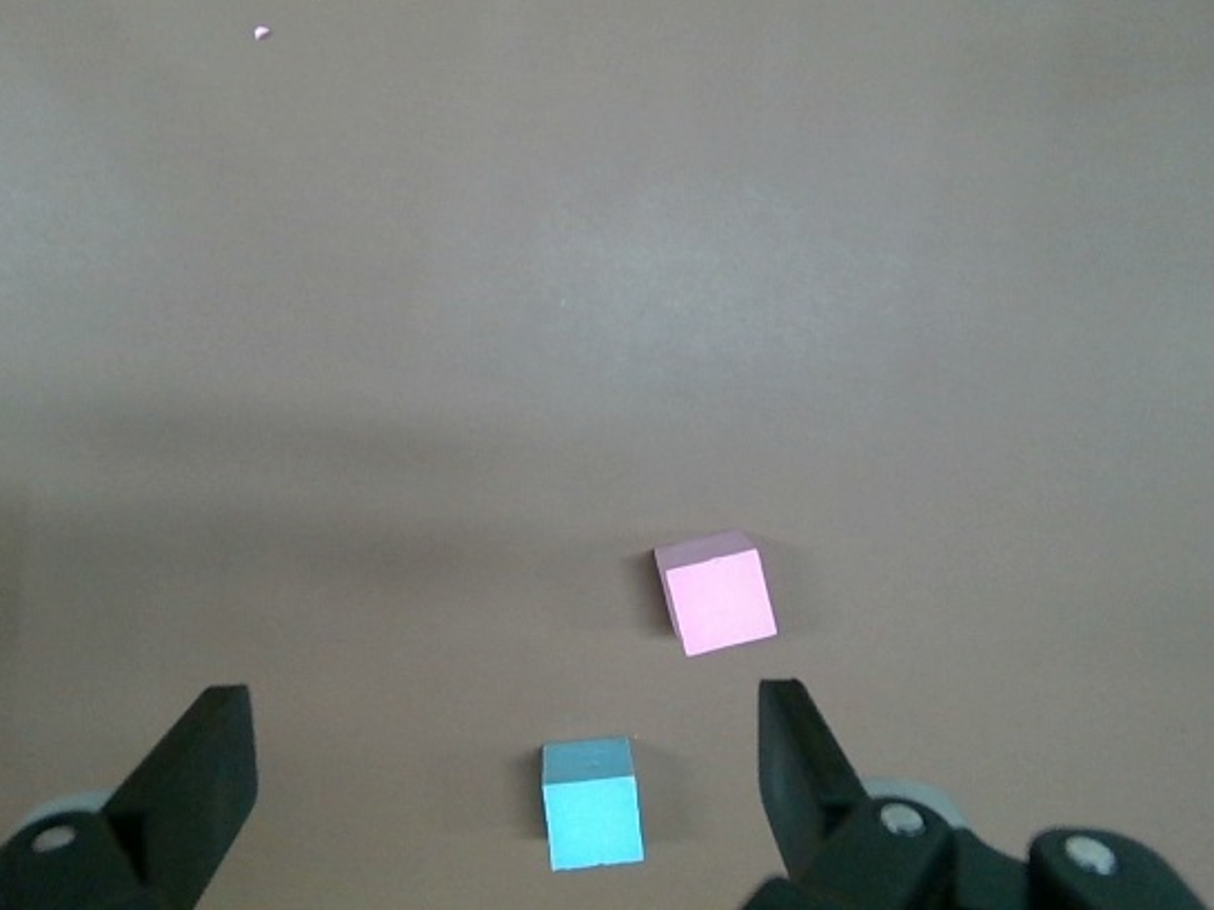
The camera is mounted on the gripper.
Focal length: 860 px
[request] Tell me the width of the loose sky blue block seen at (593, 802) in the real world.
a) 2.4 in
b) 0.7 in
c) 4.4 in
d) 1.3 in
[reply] a) 2.4 in
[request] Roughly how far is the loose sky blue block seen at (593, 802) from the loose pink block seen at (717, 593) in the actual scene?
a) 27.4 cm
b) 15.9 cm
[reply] b) 15.9 cm
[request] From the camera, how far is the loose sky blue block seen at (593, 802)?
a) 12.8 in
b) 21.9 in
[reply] b) 21.9 in
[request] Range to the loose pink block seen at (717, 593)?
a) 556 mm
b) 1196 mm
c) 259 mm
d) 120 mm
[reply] a) 556 mm
